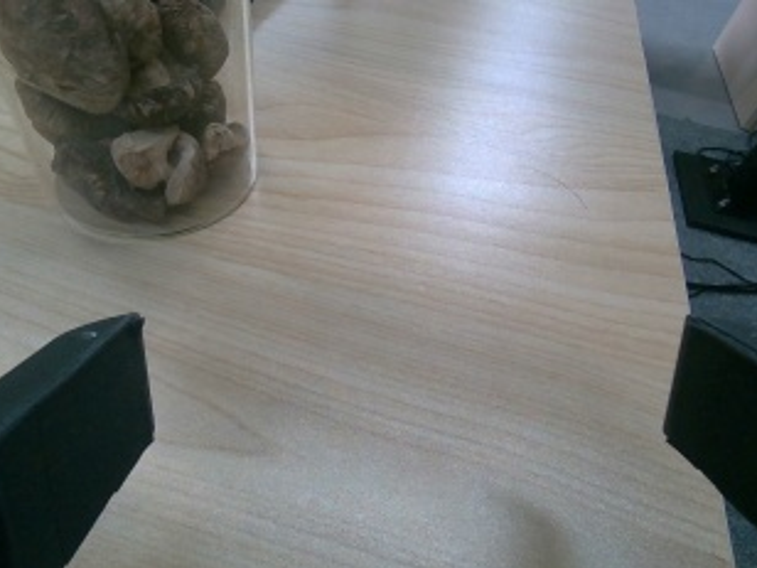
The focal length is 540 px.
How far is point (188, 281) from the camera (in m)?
0.146
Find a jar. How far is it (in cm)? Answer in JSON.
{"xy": [124, 72], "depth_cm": 12.0}
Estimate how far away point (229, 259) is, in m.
0.152
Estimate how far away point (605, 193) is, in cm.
18.9
